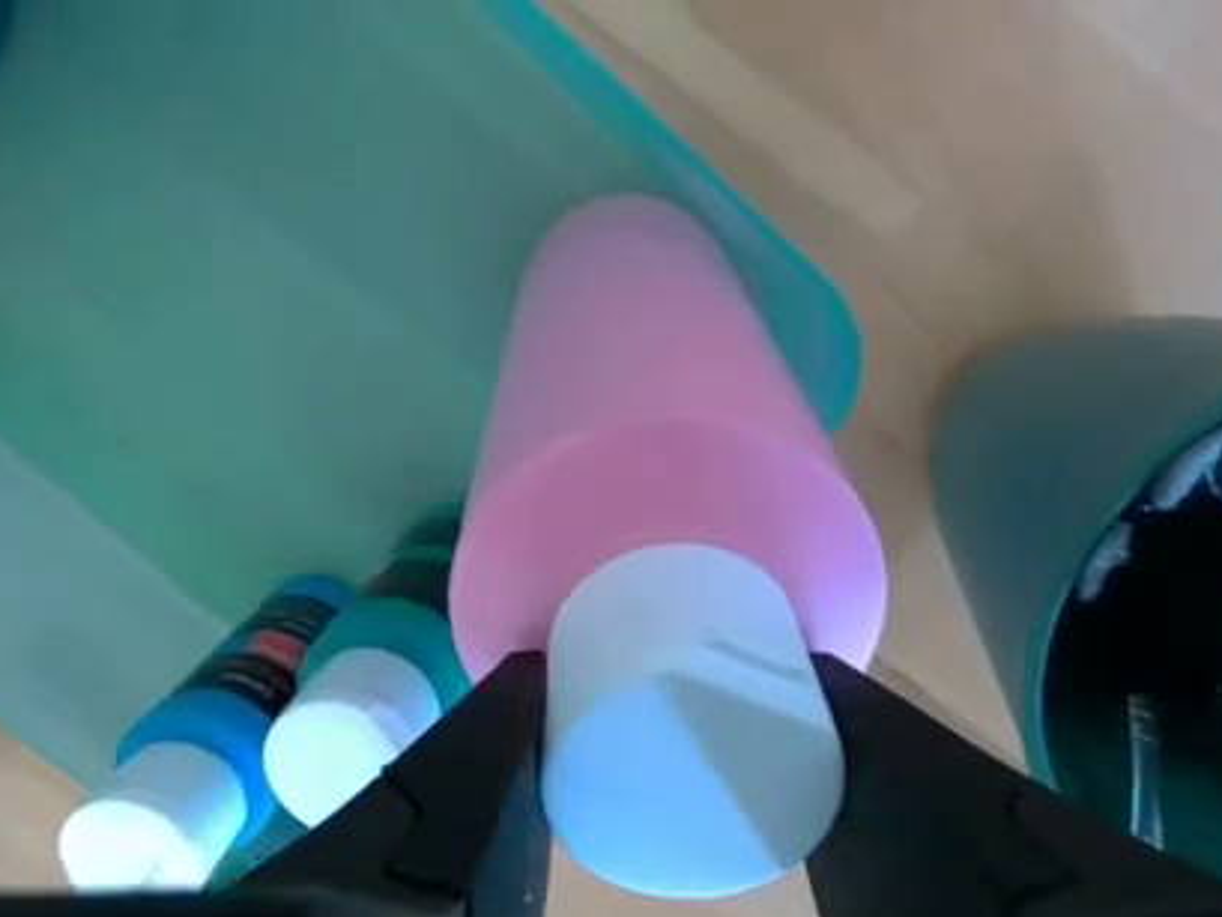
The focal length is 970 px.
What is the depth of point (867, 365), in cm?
23.1
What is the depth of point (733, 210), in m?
0.222
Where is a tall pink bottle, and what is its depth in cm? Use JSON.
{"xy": [670, 557], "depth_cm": 9.6}
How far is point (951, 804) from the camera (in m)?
0.070
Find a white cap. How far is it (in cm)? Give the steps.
Pixel: (691, 751)
Endpoints: (693, 545), (693, 897)
Size in pixels = 897 - 545 = 352 px
Physical size ≈ 3.3 cm
Depth = focal length · physical size / size in pixels = 970 · 3.3 / 352 = 9.1 cm
